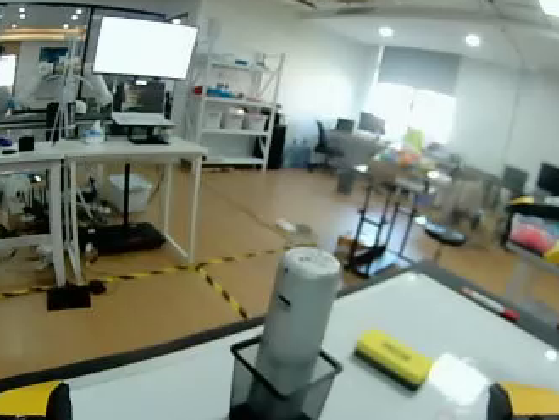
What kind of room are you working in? You are in a bright lab or workshop with desks, screens, shelves and a brown floor.
the spot at (331, 405) or the spot at (458, 90) nearer to camera The spot at (331, 405), it seems.
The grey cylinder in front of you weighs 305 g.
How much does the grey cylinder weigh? 305 g
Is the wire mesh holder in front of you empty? No, a grey cylindrical object is standing in it.
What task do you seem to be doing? You seem to be putting a grey cylindrical object into a black mesh holder or taking it out.
Estimate the real-world distance between the spot at (476, 207) and the spot at (183, 170). They're about 352 centimetres apart.
Straight-line distance, the spot at (293, 317) to the spot at (226, 280)? They're about 193 centimetres apart.
Which is farther away in this picture, the spot at (226, 280) or the spot at (293, 317)? the spot at (226, 280)
